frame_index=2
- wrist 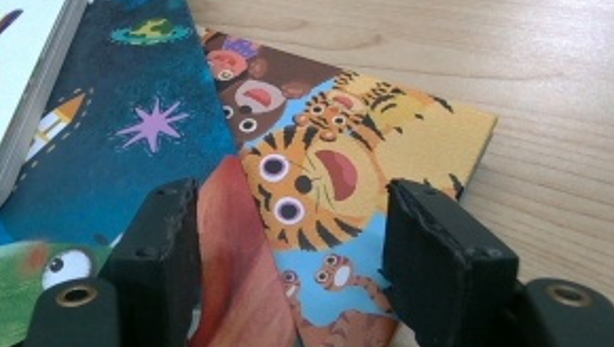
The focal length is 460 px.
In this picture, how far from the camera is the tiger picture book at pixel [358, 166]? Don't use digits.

Five inches

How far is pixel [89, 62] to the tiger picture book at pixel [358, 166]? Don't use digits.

Four inches

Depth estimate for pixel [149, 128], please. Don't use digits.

Five inches

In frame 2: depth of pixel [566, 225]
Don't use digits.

Five inches

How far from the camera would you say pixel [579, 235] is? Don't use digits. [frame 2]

Five inches

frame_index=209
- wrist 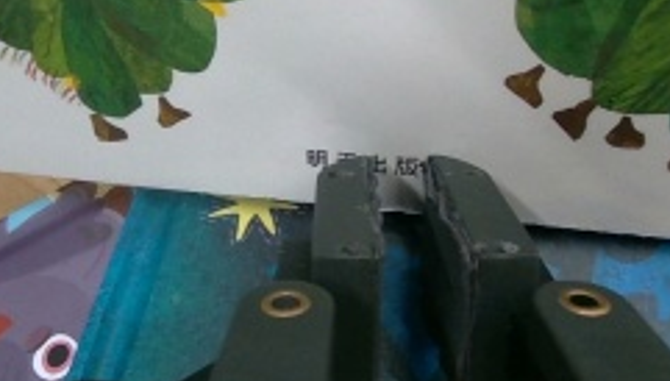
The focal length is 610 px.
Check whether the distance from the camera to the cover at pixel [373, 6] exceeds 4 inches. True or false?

False

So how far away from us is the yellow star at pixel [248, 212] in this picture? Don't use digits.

Five inches

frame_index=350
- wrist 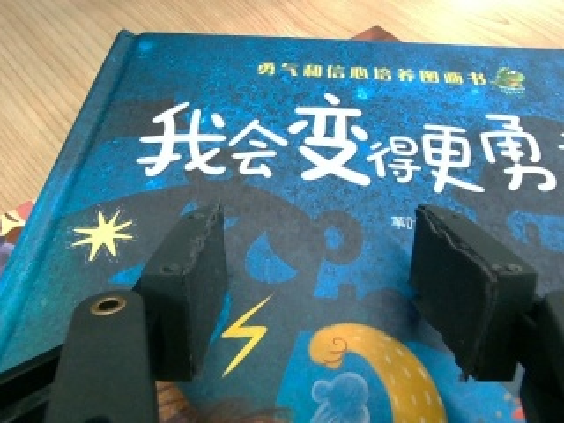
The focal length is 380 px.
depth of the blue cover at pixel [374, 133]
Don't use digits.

Five inches

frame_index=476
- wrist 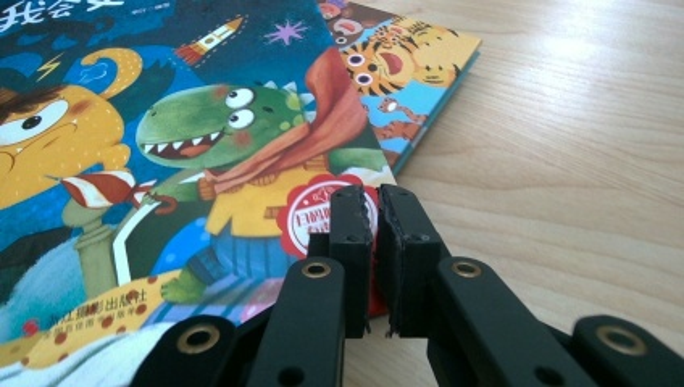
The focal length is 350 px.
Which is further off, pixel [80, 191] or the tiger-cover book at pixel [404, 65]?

The tiger-cover book at pixel [404, 65]

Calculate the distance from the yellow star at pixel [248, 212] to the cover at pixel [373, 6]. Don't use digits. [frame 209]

Two inches

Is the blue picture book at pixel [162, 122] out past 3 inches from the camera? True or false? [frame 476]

True

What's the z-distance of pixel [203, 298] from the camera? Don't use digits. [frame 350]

Three inches

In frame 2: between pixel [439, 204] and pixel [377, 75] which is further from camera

Pixel [377, 75]

